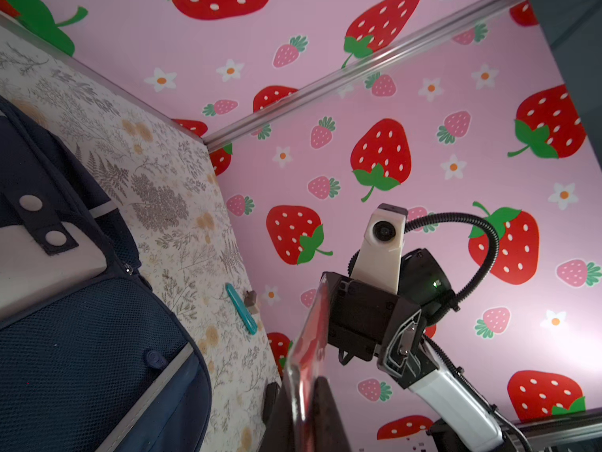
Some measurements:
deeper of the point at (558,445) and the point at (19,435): point at (558,445)
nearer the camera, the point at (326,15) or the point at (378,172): point at (326,15)
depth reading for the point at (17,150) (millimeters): 247
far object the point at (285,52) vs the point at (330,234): point at (330,234)
